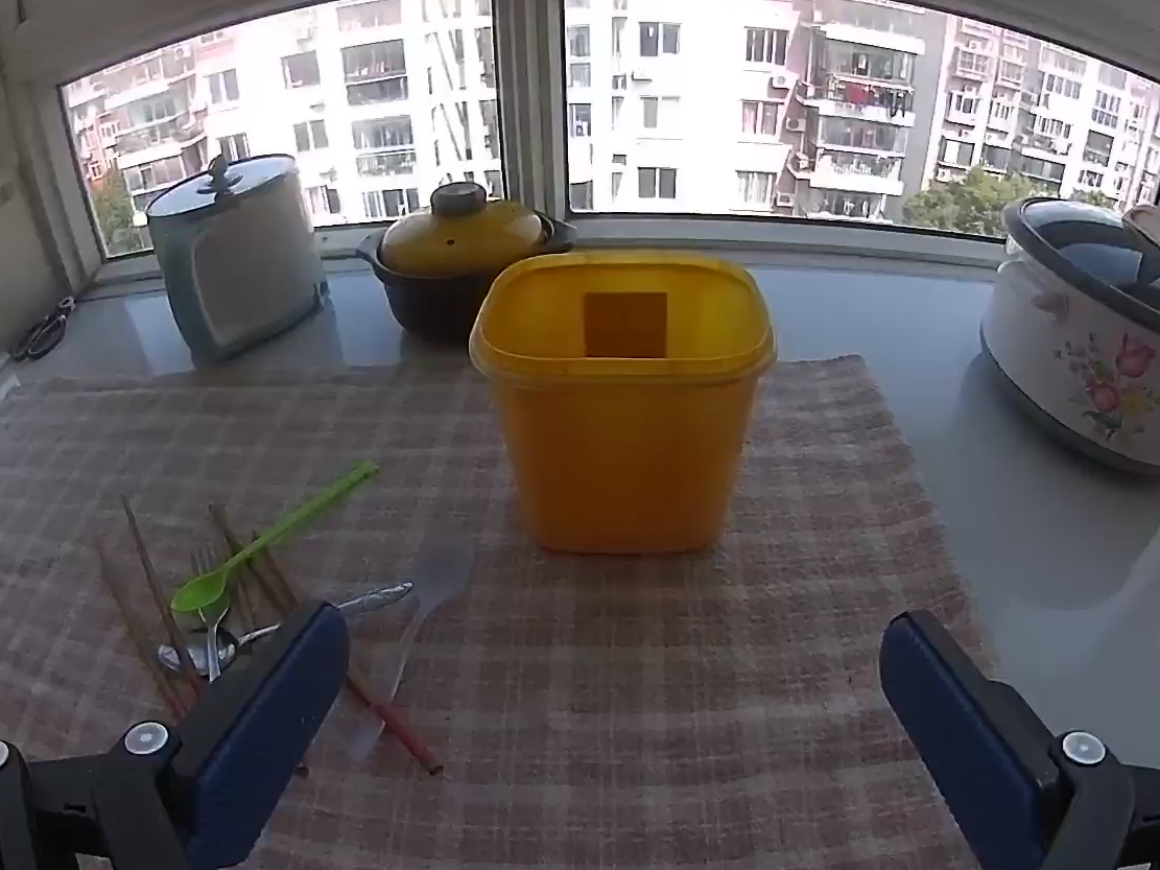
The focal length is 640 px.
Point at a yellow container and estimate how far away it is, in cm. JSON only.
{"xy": [621, 413], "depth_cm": 28.8}
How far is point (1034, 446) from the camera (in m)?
0.438
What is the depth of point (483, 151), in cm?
66.1
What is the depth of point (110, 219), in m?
0.681
